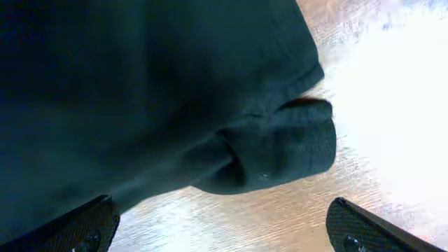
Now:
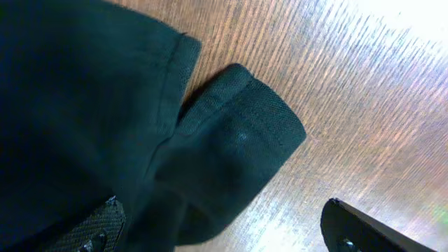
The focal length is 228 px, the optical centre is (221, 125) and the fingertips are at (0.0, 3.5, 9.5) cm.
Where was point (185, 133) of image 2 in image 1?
[272, 120]
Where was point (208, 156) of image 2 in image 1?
[268, 143]
